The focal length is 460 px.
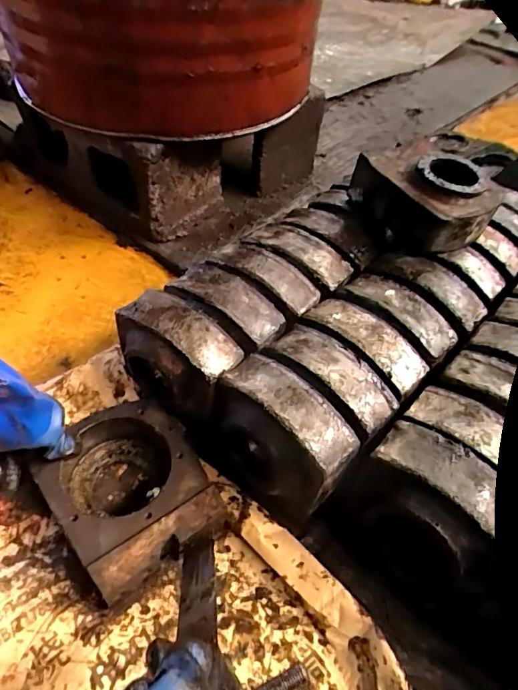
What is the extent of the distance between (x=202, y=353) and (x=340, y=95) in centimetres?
108.1

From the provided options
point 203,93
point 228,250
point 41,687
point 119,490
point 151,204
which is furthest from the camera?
point 151,204

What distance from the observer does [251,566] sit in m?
0.522

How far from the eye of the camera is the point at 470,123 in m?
1.222

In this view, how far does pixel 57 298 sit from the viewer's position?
777 mm

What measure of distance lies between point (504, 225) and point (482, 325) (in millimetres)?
205

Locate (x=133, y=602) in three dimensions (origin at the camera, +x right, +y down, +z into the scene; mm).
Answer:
(-136, 278, 492)

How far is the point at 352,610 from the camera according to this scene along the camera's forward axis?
0.467 meters

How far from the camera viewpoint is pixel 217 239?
33.99 inches

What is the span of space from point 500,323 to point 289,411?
0.315 m

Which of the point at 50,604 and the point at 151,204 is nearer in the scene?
the point at 50,604

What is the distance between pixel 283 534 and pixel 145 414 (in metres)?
0.213

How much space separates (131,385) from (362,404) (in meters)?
0.316

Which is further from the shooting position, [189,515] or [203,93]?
[203,93]

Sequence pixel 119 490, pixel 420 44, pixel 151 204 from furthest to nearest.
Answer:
1. pixel 420 44
2. pixel 151 204
3. pixel 119 490

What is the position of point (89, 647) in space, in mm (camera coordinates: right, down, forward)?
(-171, 304, 459)

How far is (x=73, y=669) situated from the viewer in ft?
1.465

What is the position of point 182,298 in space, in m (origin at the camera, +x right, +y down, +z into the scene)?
(-0.094, -0.057, 0.558)

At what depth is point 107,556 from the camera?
44.8 cm

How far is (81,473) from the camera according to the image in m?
0.550

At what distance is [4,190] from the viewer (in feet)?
3.289

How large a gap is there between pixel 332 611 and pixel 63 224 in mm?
820

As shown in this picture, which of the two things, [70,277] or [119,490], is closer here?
[119,490]
